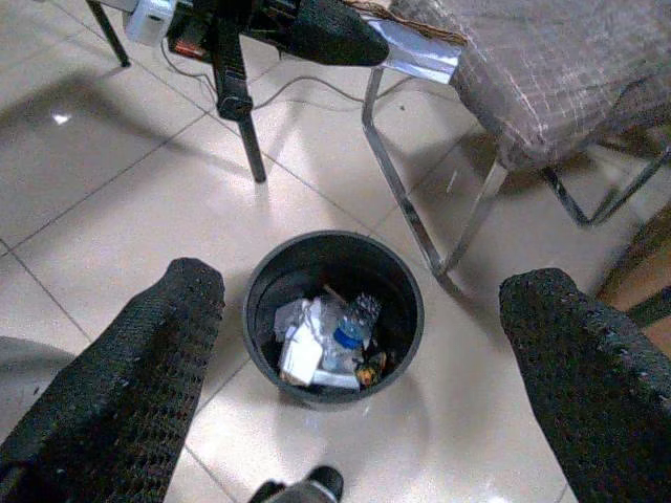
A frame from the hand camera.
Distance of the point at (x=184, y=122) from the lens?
~41.1 in
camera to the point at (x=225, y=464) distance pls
~26.8 in
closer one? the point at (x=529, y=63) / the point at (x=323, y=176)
the point at (x=529, y=63)
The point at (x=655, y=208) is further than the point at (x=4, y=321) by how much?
~5.4 in
